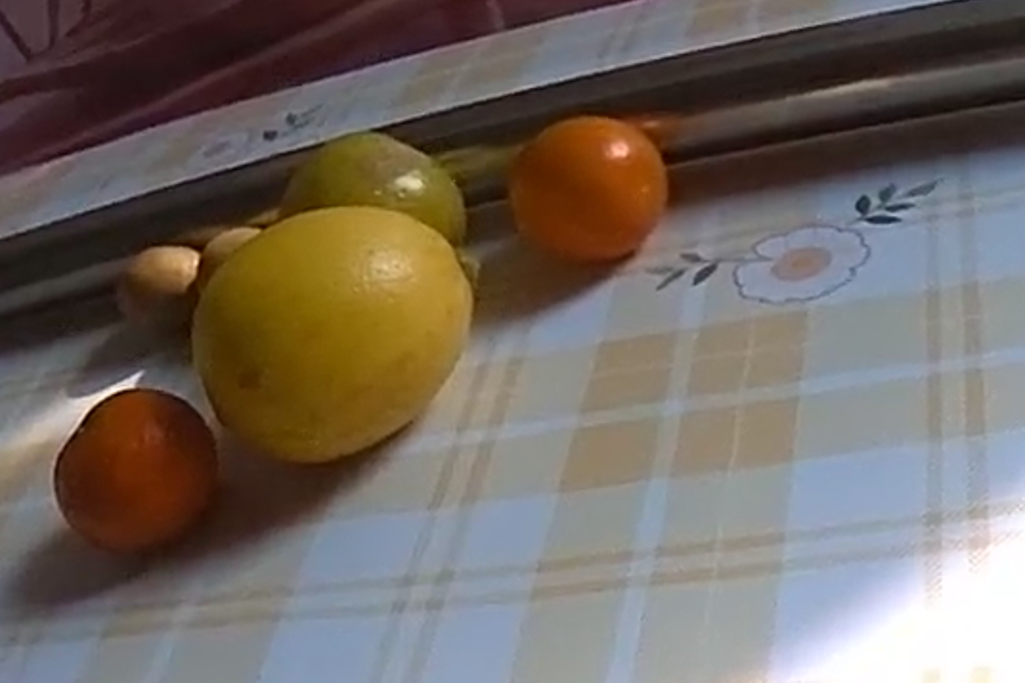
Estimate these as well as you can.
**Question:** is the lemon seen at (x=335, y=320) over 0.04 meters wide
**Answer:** Yes.

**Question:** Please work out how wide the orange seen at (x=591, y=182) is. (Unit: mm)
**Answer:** My estimate is 38 millimeters.

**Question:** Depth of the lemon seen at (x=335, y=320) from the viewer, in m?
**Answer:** It's roughly 0.294 meters from the lens.

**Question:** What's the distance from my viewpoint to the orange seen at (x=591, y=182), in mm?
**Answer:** Somewhere near 333 millimeters.

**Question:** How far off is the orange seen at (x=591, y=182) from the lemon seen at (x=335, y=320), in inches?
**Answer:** approx 3.0 inches

